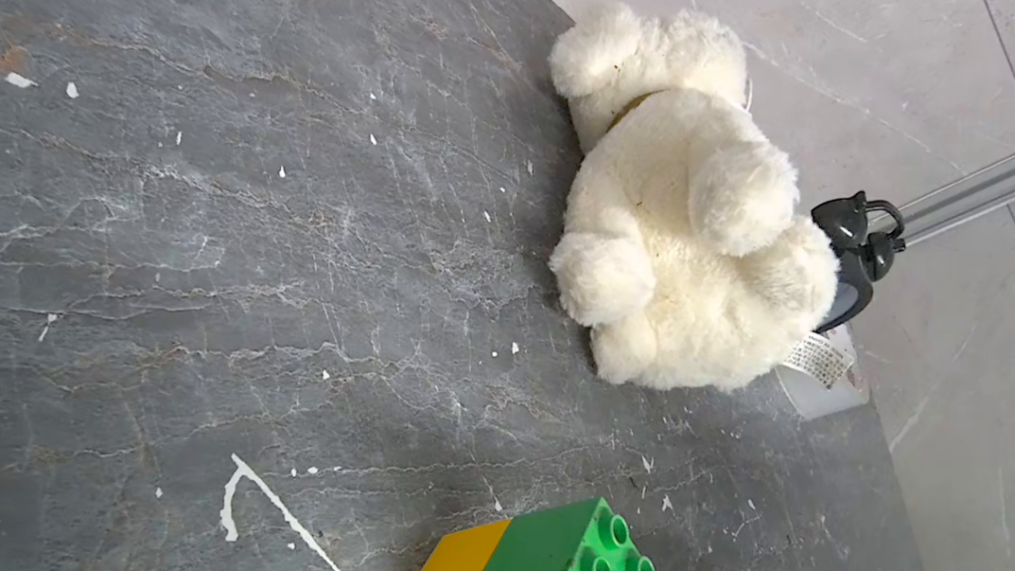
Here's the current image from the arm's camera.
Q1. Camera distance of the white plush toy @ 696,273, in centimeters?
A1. 33.9 centimeters

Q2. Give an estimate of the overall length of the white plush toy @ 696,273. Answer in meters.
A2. 0.225 meters

